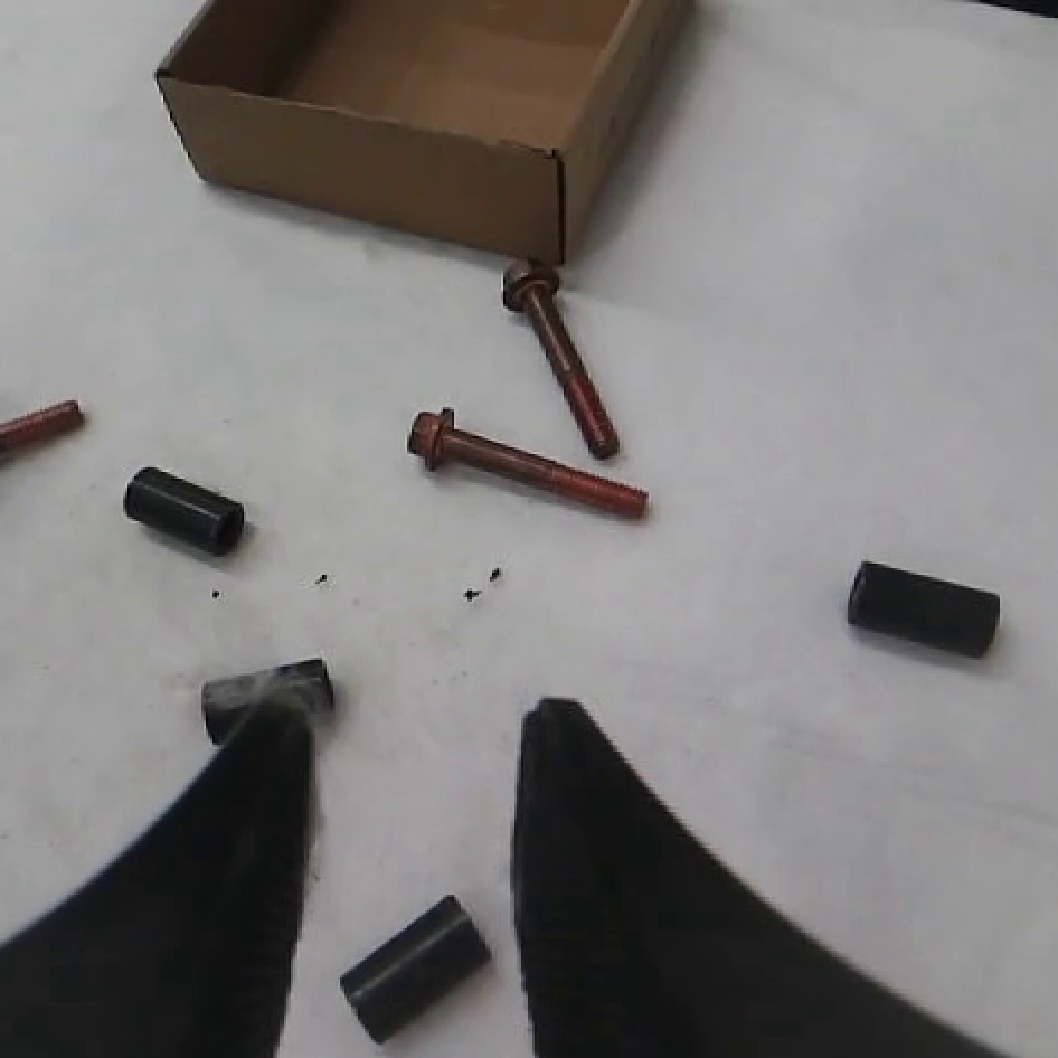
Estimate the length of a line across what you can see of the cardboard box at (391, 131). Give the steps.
True span: about 15.9 cm
Edge pixels: (180, 131), (627, 131)
Span in the image = 627 - 180 = 447 px
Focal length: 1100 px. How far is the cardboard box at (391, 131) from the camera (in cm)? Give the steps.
Distance from the camera = focal length * true span / span in the image = 1100 * 15.9 / 447 = 39.1 cm
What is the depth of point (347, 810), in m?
0.296
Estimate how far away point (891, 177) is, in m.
0.375
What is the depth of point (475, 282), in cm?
37.9
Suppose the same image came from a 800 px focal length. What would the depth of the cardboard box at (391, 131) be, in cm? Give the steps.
Distance from the camera = focal length * true span / span in the image = 800 * 15.9 / 447 = 28.5 cm
